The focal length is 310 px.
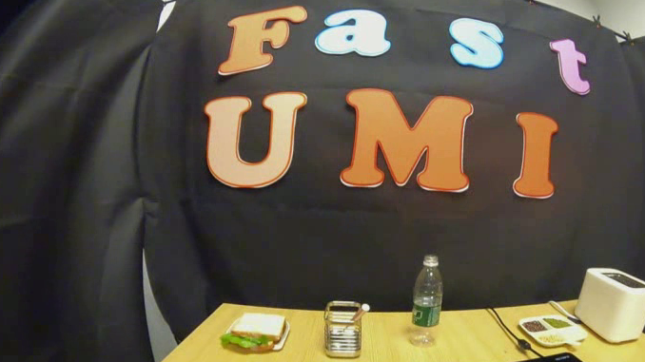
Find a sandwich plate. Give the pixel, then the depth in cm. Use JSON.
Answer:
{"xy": [255, 331], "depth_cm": 56.5}

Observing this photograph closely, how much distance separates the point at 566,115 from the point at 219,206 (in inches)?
48.69

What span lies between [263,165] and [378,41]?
58.2 cm

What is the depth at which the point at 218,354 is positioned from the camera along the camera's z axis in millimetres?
520

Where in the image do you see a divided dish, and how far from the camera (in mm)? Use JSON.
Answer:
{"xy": [552, 328], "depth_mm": 506}

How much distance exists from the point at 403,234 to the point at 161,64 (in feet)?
3.607

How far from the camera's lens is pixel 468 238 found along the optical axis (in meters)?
0.836

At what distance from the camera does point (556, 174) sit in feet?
2.643

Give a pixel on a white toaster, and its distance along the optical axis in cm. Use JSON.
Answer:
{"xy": [615, 303], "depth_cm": 40.8}

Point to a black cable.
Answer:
(507, 329)

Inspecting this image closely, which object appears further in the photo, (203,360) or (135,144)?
(135,144)

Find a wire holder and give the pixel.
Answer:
(342, 329)

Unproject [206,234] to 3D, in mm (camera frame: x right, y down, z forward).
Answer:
(-386, 180, 939)

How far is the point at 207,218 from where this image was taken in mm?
937

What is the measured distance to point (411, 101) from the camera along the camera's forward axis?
87.0 centimetres

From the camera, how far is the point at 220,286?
95.8 centimetres

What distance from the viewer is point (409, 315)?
73.2 centimetres

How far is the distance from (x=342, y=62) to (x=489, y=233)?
30.32 inches

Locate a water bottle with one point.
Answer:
[426, 300]

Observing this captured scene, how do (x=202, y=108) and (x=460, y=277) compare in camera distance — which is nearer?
(x=460, y=277)

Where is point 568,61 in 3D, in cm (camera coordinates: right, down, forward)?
(88.9, -60.1, 80.9)

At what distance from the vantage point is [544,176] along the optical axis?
81.2 cm
